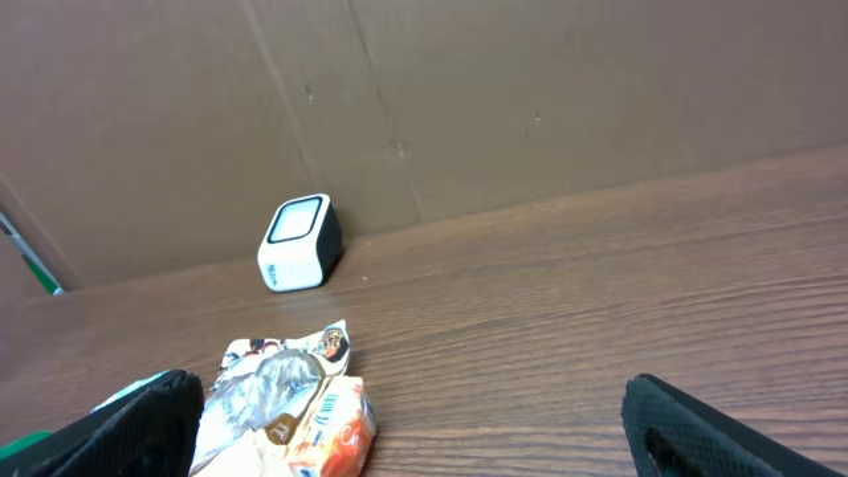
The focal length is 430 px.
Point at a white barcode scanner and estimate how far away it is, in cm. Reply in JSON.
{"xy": [298, 256], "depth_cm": 55.5}
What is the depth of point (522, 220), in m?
0.575
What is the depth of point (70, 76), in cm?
66.4
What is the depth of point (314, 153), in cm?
64.7
